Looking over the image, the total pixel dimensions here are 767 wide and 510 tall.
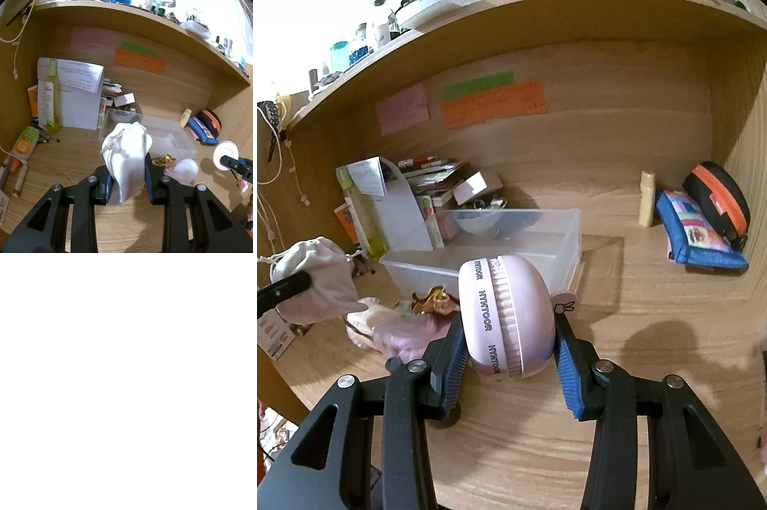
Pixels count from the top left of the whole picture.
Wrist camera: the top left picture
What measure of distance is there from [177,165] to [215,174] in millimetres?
202

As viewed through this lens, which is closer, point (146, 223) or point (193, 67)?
point (146, 223)

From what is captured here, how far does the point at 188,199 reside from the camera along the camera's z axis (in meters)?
0.060

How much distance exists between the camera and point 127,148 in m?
0.095

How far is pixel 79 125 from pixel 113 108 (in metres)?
0.129

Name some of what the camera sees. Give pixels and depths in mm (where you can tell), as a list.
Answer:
- white drawstring pouch [127, 154]: 91 mm
- clear plastic bin [184, 146]
- white file holder [79, 105]: 339 mm

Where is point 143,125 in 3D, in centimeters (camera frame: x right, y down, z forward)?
(5.9, -0.5, 42.0)

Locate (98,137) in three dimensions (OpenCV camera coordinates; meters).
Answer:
(-0.059, 0.024, 0.251)

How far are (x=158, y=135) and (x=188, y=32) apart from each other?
0.358 meters

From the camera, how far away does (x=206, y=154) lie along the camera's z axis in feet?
1.324

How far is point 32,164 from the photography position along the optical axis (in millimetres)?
211

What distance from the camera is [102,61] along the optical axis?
387 mm

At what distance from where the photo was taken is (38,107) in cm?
30.0

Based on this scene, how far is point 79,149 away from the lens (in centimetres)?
30.1

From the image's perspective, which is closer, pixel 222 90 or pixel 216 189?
pixel 216 189

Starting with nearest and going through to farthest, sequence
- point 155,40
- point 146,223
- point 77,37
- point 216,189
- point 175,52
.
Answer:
1. point 146,223
2. point 216,189
3. point 77,37
4. point 155,40
5. point 175,52

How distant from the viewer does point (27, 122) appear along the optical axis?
0.272m

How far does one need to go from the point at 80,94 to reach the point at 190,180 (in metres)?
0.380
